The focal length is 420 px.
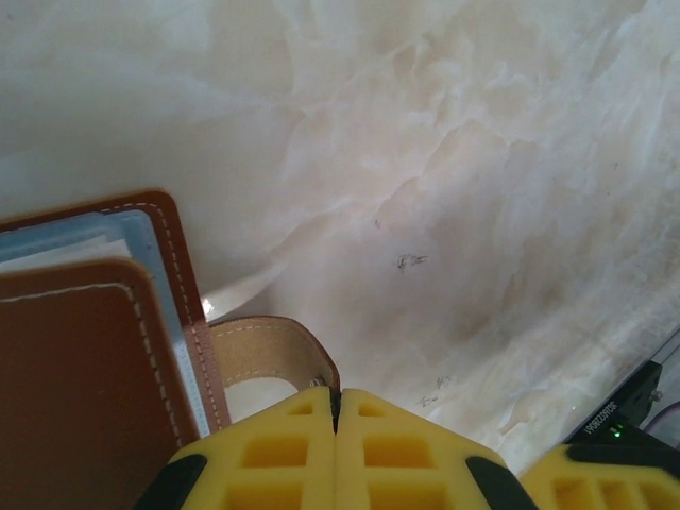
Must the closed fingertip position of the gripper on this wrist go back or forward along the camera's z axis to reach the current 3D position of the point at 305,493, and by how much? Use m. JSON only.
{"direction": "back", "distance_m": 0.039}

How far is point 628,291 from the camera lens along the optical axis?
296mm

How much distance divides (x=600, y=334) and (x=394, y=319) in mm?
213

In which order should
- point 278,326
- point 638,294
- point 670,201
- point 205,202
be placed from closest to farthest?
point 205,202 → point 278,326 → point 670,201 → point 638,294

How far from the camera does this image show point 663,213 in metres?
0.288

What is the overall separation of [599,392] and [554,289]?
166mm

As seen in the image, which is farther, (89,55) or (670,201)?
(670,201)

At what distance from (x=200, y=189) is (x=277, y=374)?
0.062 m

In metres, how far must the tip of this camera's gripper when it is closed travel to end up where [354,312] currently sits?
0.056

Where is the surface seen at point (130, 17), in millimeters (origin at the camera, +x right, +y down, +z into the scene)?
(-41, -49, 84)

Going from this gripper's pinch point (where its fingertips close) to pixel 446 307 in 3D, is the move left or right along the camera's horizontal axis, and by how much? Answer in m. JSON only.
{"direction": "right", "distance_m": 0.047}

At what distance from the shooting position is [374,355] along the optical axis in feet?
0.526

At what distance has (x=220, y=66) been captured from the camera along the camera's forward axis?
3.80 inches

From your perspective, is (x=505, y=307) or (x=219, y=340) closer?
(x=219, y=340)

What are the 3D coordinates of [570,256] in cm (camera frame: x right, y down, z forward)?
(13.0, -0.1, 22.7)

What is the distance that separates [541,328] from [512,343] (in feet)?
0.088

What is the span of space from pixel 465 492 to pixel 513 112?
148 millimetres

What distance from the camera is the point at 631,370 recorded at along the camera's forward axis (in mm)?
365

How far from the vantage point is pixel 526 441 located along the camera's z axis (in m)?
0.276

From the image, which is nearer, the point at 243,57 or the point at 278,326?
the point at 243,57

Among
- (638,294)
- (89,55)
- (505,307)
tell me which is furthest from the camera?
(638,294)

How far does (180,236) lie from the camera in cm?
10.2

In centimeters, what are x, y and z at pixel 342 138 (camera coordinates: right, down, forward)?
(0.3, -3.5, 12.1)

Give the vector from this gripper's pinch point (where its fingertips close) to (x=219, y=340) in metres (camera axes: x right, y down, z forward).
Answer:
(-0.033, -0.011, 0.024)

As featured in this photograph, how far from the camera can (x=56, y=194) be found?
8.6 centimetres

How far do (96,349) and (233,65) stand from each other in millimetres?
71

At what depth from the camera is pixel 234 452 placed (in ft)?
0.212
